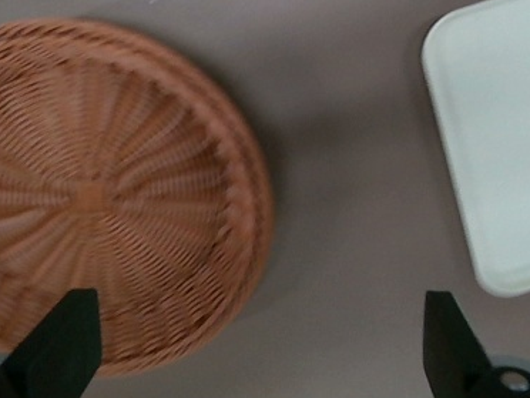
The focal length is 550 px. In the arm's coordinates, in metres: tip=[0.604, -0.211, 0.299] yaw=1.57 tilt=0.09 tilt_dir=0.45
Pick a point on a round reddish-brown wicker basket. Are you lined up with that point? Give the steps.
Round reddish-brown wicker basket: at (61, 156)
Spot straight below the gripper: (276, 98)
Gap right in the image ≈ -0.173 m
Gap up in the image ≈ -0.041 m
Image right, in the arm's axes = (cos(yaw), sin(yaw)) = (cos(1.57), sin(1.57)) = (0.001, 1.000)
Image up, in the arm's axes = (-sin(yaw), cos(yaw)) = (-1.000, 0.001)
Move = gap right × image right + gap up × image up = -0.173 × (0.001, 1.000) + (-0.041) × (-1.000, 0.001) = (0.041, -0.173) m
New position = tip + move = (0.604, -0.211) + (0.041, -0.173) = (0.645, -0.384) m
Distance to move = √(0.041² + (-0.173)²) = 0.178 m
Lined up (within 0.02 m)? 0.178 ≥ 0.02, so no
